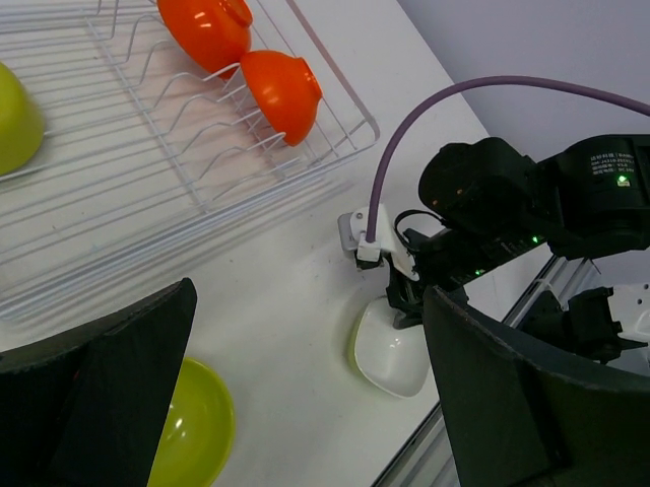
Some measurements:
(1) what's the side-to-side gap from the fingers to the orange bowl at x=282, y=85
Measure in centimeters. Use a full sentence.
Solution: The off-center distance of the orange bowl at x=282, y=85 from the gripper centerline is 4.0 cm to the left.
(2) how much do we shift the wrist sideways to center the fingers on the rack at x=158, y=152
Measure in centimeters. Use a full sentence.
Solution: To line the gripper up with the rack at x=158, y=152, it needs to move 17.7 cm to the left.
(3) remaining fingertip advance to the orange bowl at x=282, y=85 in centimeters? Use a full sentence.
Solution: Along the gripper's pointing direction, the orange bowl at x=282, y=85 lies ahead of the fingertips by 30.3 cm.
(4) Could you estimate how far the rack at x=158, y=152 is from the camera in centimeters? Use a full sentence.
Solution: Measured from the camera, the rack at x=158, y=152 is 43.2 cm away.
